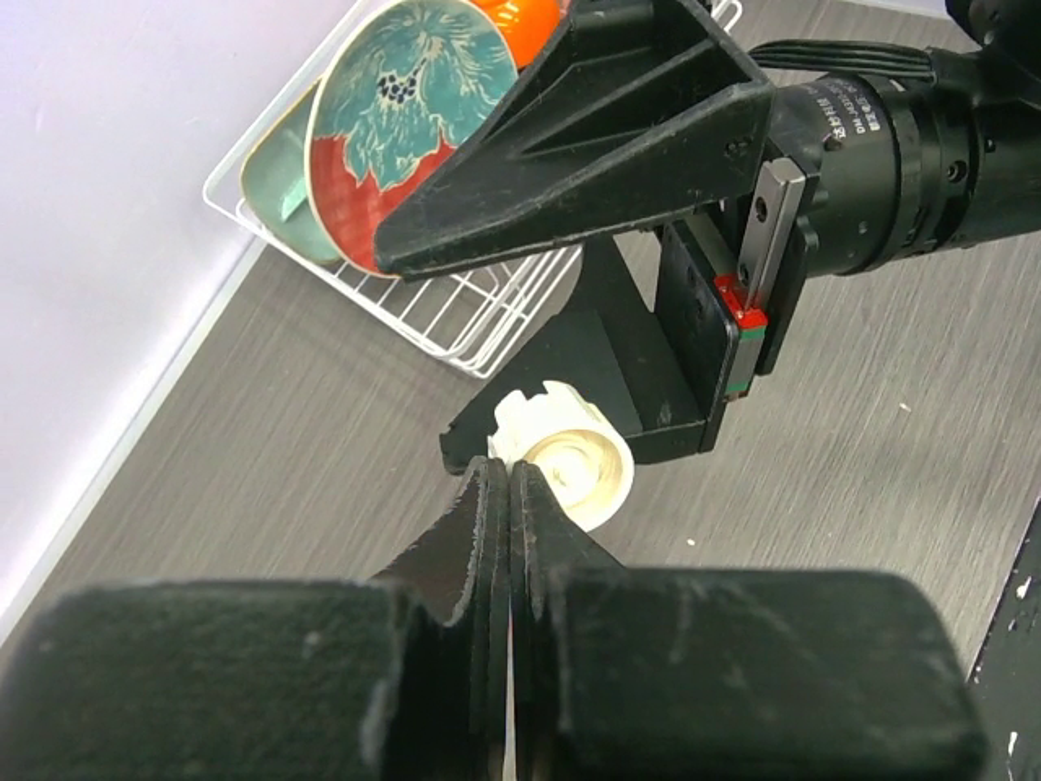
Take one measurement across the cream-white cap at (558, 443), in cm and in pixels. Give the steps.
Actual size ~ 3.9 cm
Edge pixels: (502, 399), (625, 495)
Size in pixels = sqrt((625 - 502)**2 + (495 - 399)**2) = 156 px
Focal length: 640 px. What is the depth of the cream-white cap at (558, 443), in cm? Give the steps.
Depth = focal length * actual size / size in pixels = 640 * 3.9 / 156 = 16.0 cm
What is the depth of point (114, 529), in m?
0.606
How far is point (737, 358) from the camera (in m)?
0.171
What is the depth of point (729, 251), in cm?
17.9
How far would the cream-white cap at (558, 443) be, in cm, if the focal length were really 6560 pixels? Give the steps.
Depth = focal length * actual size / size in pixels = 6560 * 3.9 / 156 = 164.0 cm
